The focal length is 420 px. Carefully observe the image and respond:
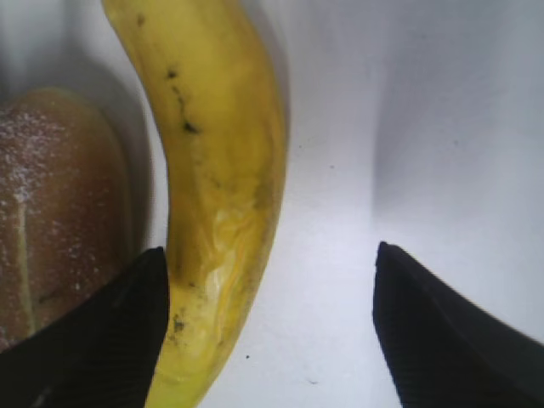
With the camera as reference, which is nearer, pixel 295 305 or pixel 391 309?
pixel 391 309

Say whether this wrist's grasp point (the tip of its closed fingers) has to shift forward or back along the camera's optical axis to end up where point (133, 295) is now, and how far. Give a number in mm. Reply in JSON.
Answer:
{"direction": "back", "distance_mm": 29}

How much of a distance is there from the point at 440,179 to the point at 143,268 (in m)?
0.106

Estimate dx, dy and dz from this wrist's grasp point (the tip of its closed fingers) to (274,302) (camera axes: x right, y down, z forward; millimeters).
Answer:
(2, 23, 58)

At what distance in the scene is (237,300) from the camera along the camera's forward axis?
5.43 inches

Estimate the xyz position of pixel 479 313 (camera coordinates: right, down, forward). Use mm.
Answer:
(41, 25, 84)

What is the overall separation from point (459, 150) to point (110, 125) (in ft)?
0.427

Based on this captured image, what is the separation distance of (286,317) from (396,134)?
0.090 metres

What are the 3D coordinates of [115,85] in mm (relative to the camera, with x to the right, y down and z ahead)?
(-60, -39, 159)

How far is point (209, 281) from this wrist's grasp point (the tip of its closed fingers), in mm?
23

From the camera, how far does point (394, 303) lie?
0.337ft

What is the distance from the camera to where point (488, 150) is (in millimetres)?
145

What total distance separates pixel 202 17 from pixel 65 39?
7.1 centimetres

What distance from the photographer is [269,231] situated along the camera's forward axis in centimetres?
13.6

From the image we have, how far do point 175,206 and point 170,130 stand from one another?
2.4cm

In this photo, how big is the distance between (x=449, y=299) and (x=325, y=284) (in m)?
0.086

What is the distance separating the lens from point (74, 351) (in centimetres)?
7.1

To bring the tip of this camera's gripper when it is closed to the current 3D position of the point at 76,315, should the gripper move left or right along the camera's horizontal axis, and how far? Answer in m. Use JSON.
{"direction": "left", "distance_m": 0.038}

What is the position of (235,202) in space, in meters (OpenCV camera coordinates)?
(-0.012, 0.004, 0.126)

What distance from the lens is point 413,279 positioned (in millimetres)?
96

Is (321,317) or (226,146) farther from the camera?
(321,317)

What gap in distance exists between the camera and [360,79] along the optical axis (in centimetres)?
14.4

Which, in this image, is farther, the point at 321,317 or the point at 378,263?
the point at 321,317

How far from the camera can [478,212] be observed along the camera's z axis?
152 millimetres

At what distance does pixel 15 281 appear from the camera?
0.124 m
